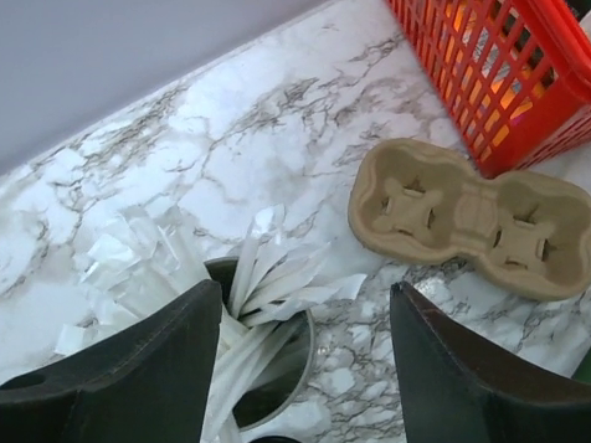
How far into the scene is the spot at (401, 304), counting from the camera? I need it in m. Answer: Approx. 0.13 m.
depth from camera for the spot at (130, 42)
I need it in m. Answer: Approx. 0.46 m.
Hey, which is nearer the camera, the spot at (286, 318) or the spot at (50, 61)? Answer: The spot at (286, 318).
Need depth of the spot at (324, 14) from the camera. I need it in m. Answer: Approx. 0.55 m.
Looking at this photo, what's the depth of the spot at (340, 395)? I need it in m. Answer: Approx. 0.43 m.
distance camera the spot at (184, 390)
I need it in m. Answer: Approx. 0.11 m.
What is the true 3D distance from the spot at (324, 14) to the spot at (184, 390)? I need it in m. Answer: Approx. 0.52 m.
